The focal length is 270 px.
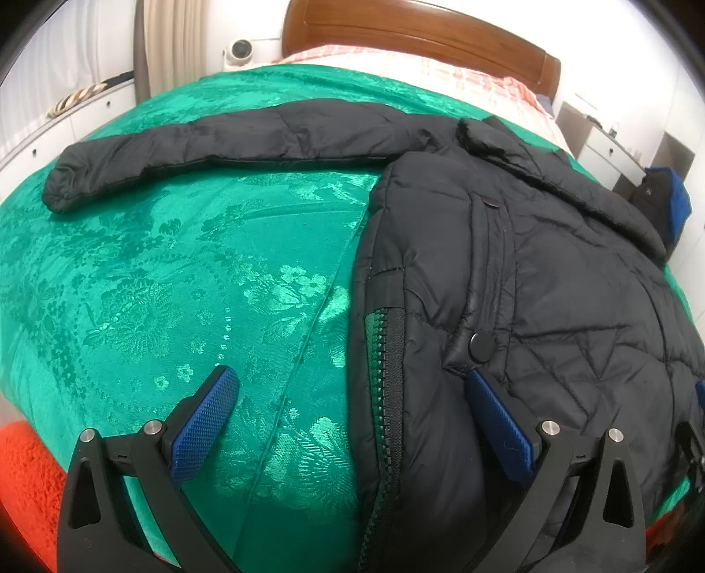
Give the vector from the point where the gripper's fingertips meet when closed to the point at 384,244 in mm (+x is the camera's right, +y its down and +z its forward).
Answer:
(18, -59, 2)

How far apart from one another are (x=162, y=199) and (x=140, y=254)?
0.055 m

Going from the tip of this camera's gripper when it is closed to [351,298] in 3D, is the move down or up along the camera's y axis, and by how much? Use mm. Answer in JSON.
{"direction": "up", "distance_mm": 32}

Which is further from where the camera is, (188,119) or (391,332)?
(188,119)

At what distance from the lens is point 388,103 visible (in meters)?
0.466

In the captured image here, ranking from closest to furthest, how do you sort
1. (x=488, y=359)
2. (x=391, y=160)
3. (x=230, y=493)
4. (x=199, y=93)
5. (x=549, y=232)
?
(x=230, y=493) < (x=488, y=359) < (x=549, y=232) < (x=391, y=160) < (x=199, y=93)

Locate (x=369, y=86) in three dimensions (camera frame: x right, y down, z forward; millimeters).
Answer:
(52, -512, 532)

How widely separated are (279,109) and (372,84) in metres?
0.505

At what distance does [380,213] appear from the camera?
150 millimetres

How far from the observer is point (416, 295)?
4.27 inches

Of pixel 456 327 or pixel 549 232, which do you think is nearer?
pixel 456 327

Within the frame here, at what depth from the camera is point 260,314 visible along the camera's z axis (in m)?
0.118

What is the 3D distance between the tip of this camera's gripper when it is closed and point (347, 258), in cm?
5.5

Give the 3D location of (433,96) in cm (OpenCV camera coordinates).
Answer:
(27.0, -62.3, 67.2)

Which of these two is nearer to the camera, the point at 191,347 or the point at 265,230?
the point at 191,347

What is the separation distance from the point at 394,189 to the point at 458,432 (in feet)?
0.460

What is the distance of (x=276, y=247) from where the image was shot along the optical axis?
0.469 feet

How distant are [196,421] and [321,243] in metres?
0.111

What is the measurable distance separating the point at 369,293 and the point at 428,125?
23.6 cm

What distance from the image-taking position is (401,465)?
7.3 cm

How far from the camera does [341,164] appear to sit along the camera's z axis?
0.201m

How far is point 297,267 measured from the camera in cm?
13.6

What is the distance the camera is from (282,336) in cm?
11.3

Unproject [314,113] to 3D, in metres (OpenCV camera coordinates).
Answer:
(-0.035, -0.182, 0.232)

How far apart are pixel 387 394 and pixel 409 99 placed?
65.3 cm

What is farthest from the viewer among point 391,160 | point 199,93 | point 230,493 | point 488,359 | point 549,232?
point 199,93

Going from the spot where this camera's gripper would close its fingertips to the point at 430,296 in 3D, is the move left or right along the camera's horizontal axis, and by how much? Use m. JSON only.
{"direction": "right", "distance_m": 0.034}
